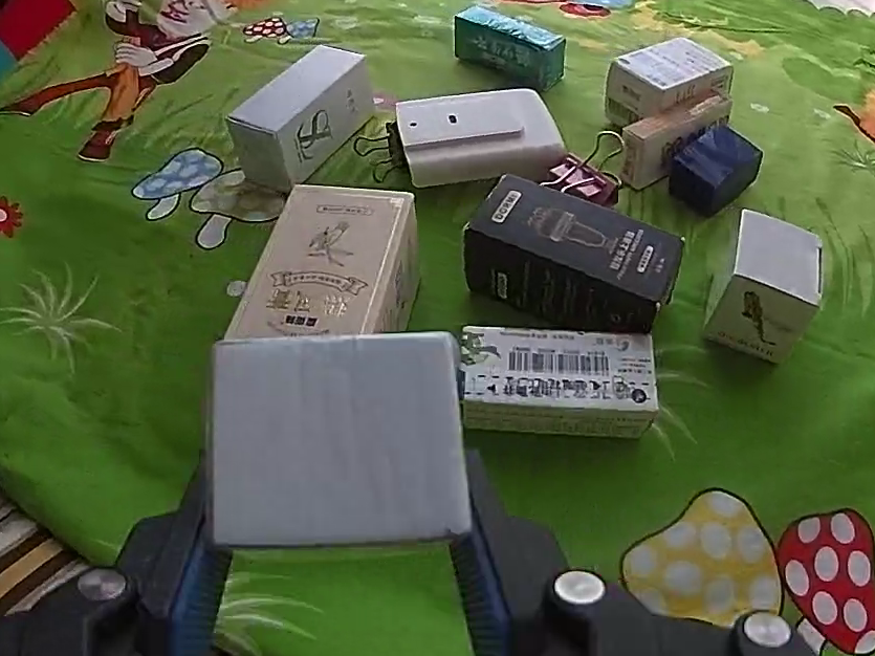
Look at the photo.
The distance from the camera to the barcode box near [522, 378] is 8.7 in.
To fit around the small white cube box near [283, 133], the fingers should spread 2.1 in.
The camera sees the small white cube box near [283, 133] at a depth of 12.4 in.
Along its longest axis, the small white cube box near [283, 133] measures 3.5 in.
